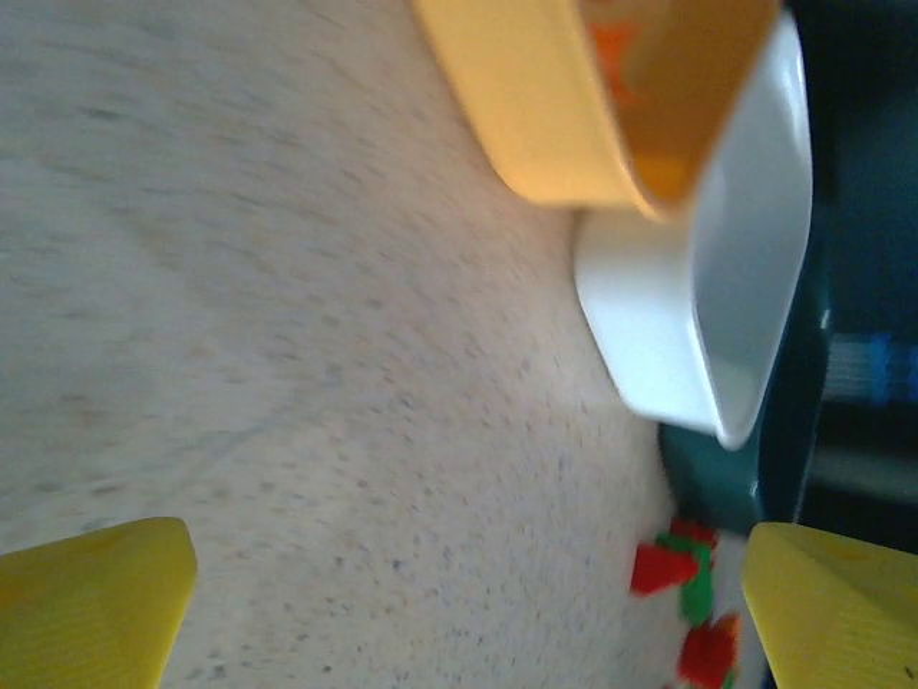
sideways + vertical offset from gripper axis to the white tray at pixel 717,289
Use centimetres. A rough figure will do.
18 cm right, then 7 cm down.

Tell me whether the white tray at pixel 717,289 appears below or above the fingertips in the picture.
Above.

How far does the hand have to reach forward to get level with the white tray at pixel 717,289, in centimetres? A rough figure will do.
Approx. 31 cm.

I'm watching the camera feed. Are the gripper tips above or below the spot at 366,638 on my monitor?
Above.

